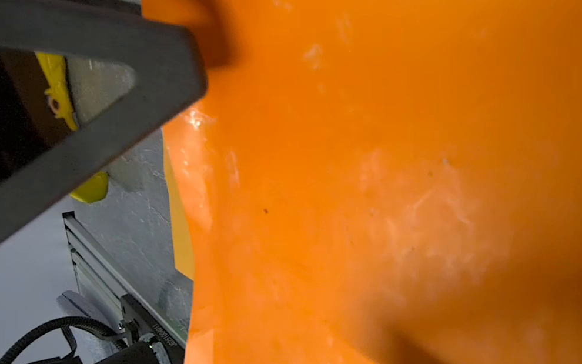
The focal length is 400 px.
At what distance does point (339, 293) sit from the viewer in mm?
99

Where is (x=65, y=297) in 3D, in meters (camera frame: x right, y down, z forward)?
(-0.318, 0.160, 0.652)

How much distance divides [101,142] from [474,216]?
8.6 centimetres

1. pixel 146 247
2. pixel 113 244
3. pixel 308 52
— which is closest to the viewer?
pixel 308 52

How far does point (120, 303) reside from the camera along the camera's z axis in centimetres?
53.5

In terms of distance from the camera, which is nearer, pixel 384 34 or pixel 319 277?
pixel 384 34

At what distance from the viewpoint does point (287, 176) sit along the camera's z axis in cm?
10.1

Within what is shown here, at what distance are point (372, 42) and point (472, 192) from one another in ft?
0.10

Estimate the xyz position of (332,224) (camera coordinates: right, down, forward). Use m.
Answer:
(0.011, 0.010, 0.095)

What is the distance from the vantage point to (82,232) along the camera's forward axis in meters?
0.62

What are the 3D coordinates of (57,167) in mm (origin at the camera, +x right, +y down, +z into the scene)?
(-53, -3, 106)

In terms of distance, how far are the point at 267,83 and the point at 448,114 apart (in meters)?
0.04

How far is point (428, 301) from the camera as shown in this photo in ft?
0.26

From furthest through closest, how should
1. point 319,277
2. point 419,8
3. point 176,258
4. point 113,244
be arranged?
point 113,244, point 176,258, point 319,277, point 419,8

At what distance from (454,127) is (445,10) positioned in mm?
18

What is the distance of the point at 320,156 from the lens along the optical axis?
0.296 feet

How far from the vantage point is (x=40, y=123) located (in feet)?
0.44

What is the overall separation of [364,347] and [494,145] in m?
0.06

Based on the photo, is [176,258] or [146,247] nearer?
[176,258]

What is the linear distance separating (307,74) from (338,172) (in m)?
0.02

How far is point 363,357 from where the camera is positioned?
9.8 cm

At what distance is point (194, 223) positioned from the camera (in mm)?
145

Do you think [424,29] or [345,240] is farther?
[345,240]
